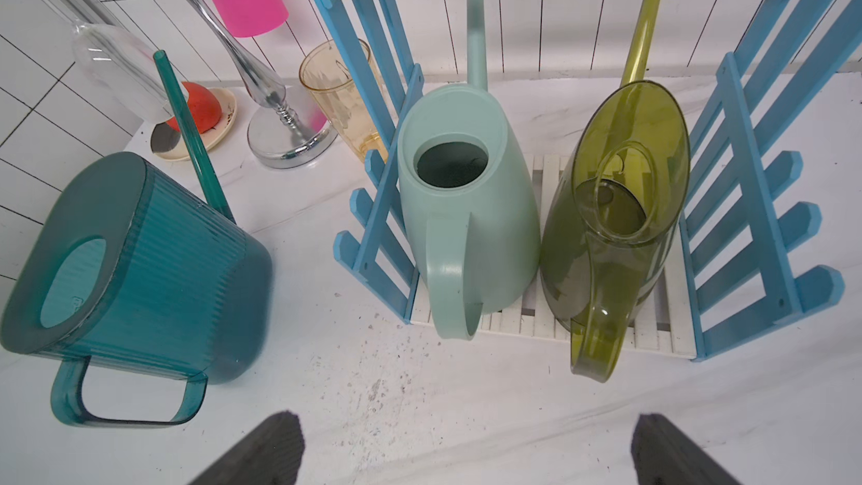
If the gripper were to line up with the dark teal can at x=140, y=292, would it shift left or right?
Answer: left
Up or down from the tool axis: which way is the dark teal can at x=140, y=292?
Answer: down
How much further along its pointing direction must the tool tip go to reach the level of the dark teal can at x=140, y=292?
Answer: 159 millimeters
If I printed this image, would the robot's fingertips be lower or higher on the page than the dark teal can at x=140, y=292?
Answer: lower
